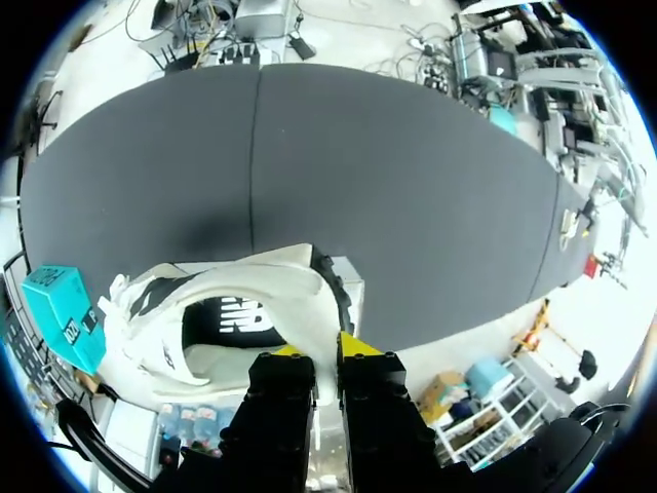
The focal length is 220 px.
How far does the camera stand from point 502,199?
0.467 metres

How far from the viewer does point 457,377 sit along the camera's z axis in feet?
6.564

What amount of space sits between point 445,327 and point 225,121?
77.1cm

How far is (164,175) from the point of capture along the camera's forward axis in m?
0.297

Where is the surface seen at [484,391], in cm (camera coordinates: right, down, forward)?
(210.2, 189.8, 191.0)

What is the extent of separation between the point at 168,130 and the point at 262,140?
0.624 feet

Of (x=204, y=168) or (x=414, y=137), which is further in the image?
(x=414, y=137)

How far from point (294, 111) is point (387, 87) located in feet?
0.621

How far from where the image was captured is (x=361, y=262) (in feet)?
1.441

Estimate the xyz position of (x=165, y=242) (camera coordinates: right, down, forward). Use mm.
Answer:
(-324, -18, 340)

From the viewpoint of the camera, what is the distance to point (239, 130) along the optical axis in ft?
1.000

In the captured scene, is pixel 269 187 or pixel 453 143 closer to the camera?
pixel 269 187

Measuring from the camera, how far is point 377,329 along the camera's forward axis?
51.8 cm

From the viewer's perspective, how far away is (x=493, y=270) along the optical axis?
21.83 inches

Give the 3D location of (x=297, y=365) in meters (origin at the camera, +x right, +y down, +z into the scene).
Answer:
(-0.013, 0.047, 0.081)

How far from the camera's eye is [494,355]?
96.54 inches

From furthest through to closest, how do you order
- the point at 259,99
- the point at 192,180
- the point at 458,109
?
the point at 458,109, the point at 192,180, the point at 259,99

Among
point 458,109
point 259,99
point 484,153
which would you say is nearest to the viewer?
point 259,99

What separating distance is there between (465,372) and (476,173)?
3.164 metres

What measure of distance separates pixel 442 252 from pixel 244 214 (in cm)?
44.7

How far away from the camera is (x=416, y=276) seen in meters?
0.484

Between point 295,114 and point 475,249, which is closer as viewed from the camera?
point 295,114

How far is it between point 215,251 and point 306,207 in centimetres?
19.1
